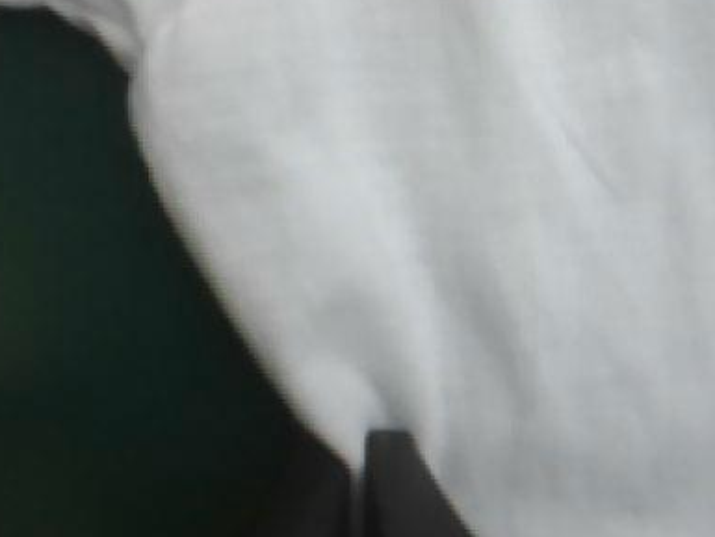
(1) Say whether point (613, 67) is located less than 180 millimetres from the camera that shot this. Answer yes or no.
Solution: Yes.
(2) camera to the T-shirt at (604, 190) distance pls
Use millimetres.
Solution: 110 millimetres.
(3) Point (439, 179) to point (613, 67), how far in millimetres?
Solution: 25 millimetres.
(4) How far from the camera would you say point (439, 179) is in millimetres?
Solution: 109 millimetres.
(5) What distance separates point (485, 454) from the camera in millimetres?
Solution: 111 millimetres.
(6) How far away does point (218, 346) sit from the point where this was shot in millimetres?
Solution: 107 millimetres.
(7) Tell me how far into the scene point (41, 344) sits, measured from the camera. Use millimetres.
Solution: 104 millimetres.
